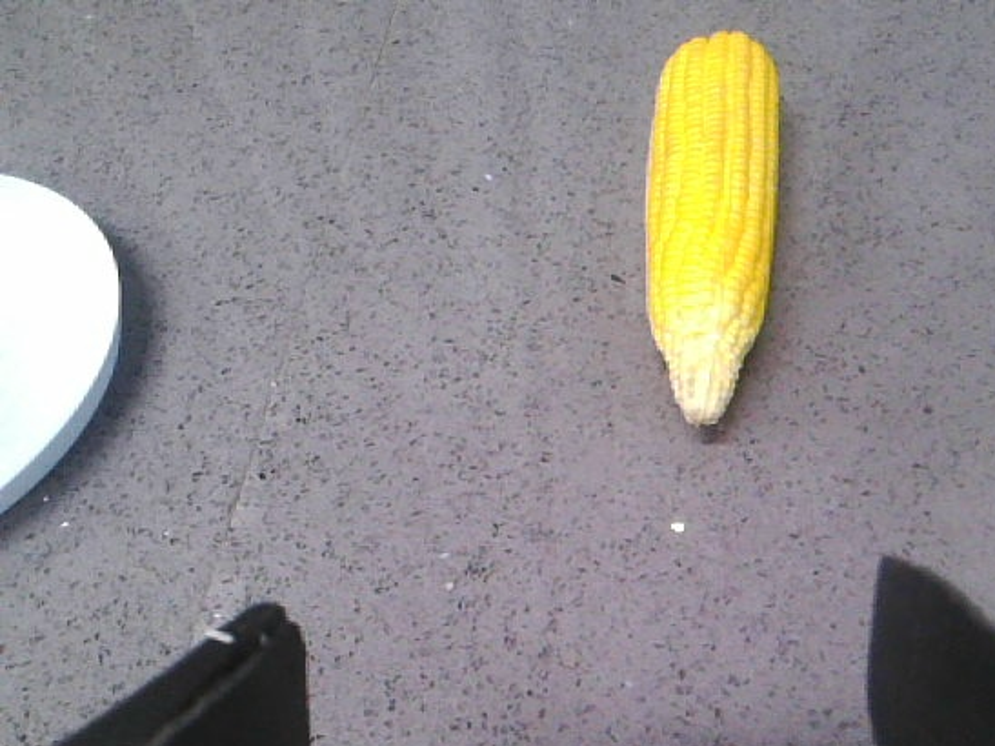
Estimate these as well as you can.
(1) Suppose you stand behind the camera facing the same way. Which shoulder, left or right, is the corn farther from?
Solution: left
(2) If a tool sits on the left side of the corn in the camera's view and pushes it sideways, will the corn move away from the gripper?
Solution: yes
